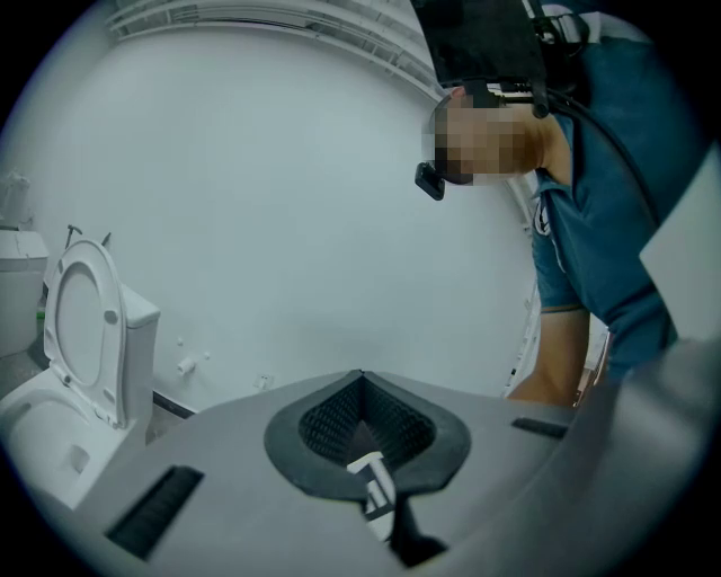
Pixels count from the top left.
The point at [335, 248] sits 77.4 centimetres from the camera.
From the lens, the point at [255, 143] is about 58.3 centimetres away.
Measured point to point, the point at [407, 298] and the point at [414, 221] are 44.1 centimetres apart.
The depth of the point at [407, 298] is 93.3 centimetres.
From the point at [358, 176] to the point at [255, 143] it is 54.0 centimetres.
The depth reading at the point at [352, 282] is 81.5 centimetres.
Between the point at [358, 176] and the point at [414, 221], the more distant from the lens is the point at [414, 221].
